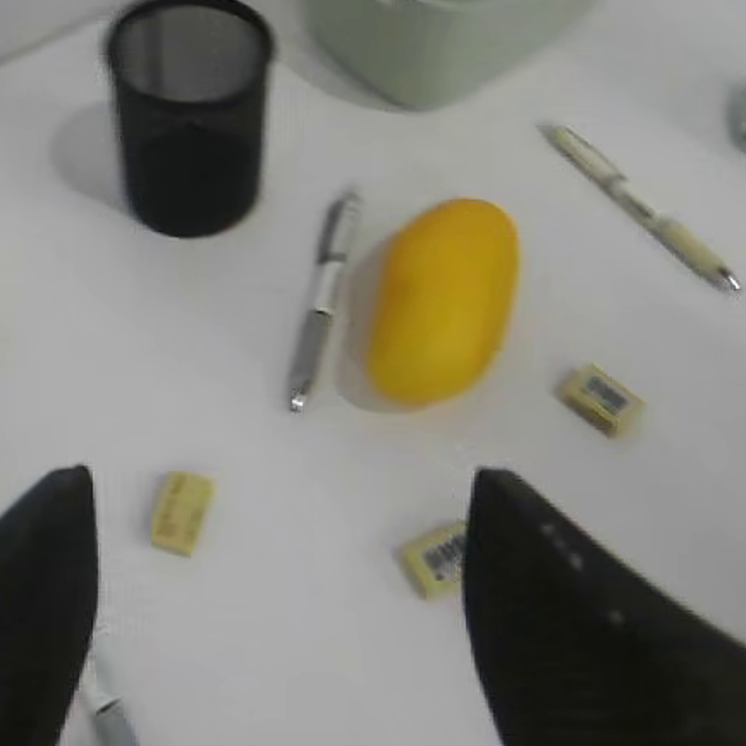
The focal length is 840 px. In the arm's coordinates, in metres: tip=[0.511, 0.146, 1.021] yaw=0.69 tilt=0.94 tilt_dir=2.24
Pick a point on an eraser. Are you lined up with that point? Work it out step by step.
Eraser: at (181, 509)
Where the gripper would land if lowered straight down: (249, 728)
Error right in the image ≈ -0.030 m
Error up in the image ≈ 0.081 m
Image right, in the arm's axes = (cos(yaw), sin(yaw)) = (cos(0.69), sin(0.69)) = (0.771, 0.637)
Image up, in the arm's axes = (-sin(yaw), cos(yaw)) = (-0.637, 0.771)
Move = error right × image right + error up × image up = -0.030 × (0.771, 0.637) + 0.081 × (-0.637, 0.771) = (-0.075, 0.043) m
Goal = tip + move = (0.511, 0.146) + (-0.075, 0.043) = (0.436, 0.189) m
Length of the move = √((-0.075)² + 0.043²) = 0.086 m
Lined up (within 0.02 m)? 0.086 ≥ 0.02, so no
